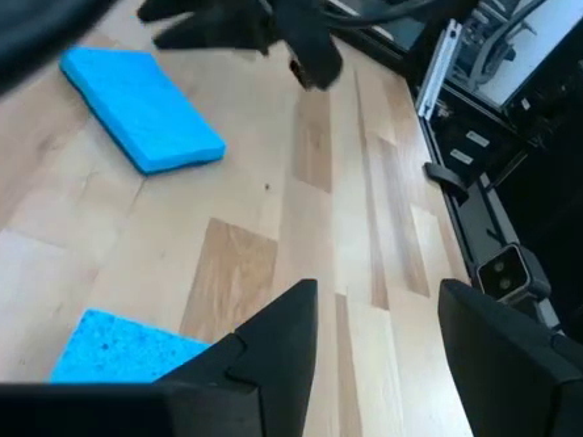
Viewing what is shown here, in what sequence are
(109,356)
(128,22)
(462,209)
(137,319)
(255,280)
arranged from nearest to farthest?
1. (109,356)
2. (137,319)
3. (255,280)
4. (128,22)
5. (462,209)

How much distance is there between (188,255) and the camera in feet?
0.814

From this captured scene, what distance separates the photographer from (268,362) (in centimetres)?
6.4

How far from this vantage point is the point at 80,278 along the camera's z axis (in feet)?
0.695

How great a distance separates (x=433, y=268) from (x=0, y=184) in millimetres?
299

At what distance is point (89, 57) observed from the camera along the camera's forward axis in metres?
0.300

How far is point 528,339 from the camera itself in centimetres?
6.7

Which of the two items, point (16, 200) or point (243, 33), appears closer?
point (16, 200)

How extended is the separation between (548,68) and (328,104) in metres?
2.889

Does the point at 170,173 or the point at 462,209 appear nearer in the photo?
the point at 170,173

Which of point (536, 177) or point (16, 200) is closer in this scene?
point (16, 200)

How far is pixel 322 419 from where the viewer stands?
8.47 inches

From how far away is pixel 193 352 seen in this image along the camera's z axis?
155 mm

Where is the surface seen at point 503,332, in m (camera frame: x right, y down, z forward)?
(0.037, 0.020, 0.070)

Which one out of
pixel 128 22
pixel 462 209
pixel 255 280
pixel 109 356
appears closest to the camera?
pixel 109 356

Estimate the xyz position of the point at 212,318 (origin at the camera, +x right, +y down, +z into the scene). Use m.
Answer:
(-0.041, 0.052, 0.228)

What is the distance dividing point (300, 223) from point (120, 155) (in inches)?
4.88

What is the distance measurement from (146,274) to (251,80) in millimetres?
254

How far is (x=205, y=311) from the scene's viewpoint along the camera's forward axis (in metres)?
0.228

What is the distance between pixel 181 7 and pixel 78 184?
0.144 meters

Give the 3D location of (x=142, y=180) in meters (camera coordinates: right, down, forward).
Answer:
(-0.089, -0.023, 0.271)

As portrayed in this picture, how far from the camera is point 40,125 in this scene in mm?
264

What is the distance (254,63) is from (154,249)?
274 millimetres
